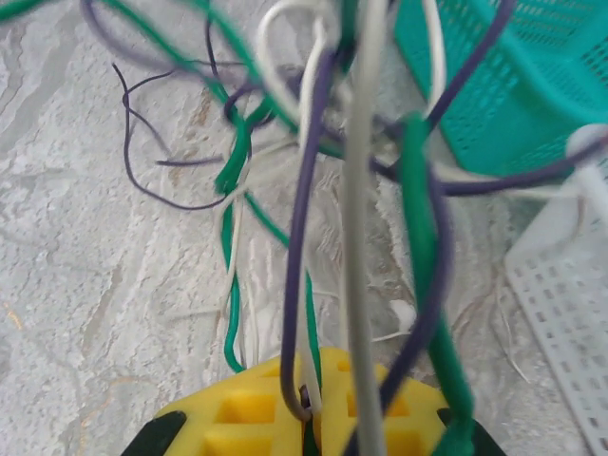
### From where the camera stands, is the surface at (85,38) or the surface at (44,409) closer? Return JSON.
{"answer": "surface at (44,409)"}

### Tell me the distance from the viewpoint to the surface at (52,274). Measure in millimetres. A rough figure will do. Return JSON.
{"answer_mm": 182}

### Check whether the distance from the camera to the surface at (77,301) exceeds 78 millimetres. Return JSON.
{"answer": true}

